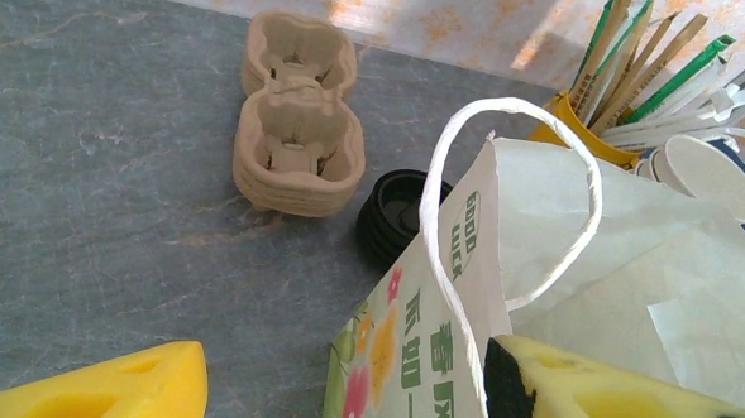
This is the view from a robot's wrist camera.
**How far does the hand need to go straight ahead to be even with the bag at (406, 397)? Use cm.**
around 8.5 cm

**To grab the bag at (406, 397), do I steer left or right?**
right

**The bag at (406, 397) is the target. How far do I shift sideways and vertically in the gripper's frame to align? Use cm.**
right: 2.8 cm and down: 10.8 cm

